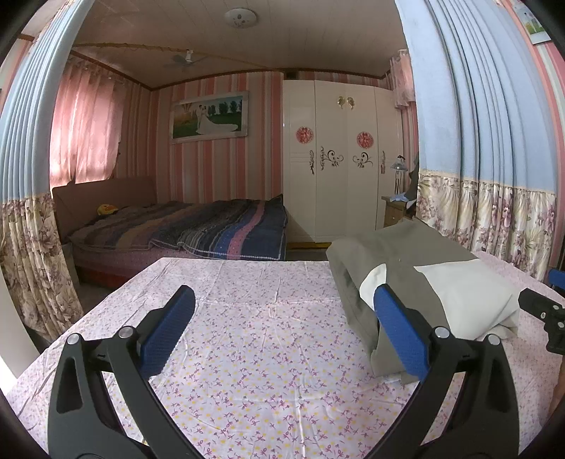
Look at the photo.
<question>The white wardrobe at (335, 169): more than 1 m from the lens or not? (Y/N)</question>
<answer>Y</answer>
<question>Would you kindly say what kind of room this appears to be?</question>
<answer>A bedroom</answer>
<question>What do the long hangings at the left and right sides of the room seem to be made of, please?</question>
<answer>They seem to be made of fabric.</answer>
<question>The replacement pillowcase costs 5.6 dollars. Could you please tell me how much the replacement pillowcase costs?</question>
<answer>5.6 dollars</answer>
<question>Which lies at a shorter distance from the camera: the spot at (247, 353) or the point at (101, 173)? Answer in a sentence.</question>
<answer>Measured from the camera, the closer of the spot at (247, 353) and the point at (101, 173) is the spot at (247, 353).</answer>
<question>What's the z-distance of the point at (233, 314) from the camera? Answer in a sentence.</question>
<answer>The camera sees the point at (233, 314) at a depth of 0.32 m.</answer>
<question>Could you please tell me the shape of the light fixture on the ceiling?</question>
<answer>The ceiling light looks round.</answer>
